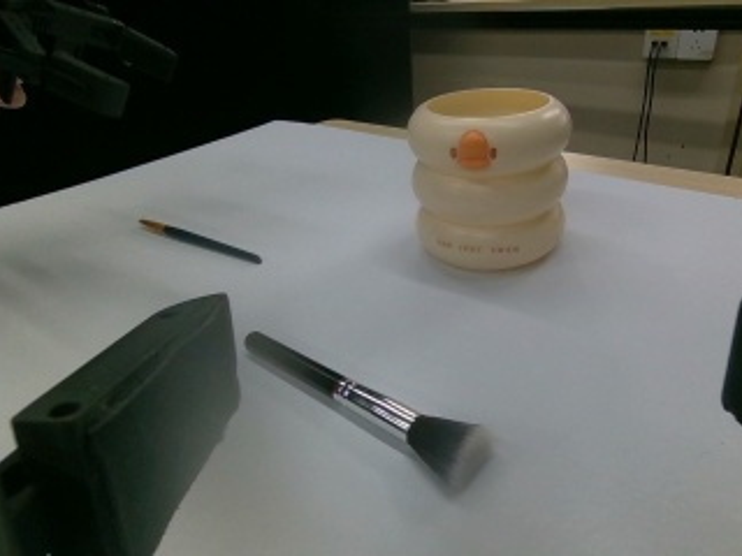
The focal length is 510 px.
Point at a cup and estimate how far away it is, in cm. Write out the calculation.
Location: (490, 179)
Edges: (413, 179), (566, 179)
Span in the image = 566 − 413 = 153 px
Physical span ≈ 9.6 cm
Distance = focal length × physical span ÷ span in the image = 510 × 9.6 ÷ 153 = 32.0 cm
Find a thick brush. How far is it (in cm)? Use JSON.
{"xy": [365, 406], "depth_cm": 22.4}
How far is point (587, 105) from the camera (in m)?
1.487
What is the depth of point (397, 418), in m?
0.215
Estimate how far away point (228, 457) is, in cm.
21.6
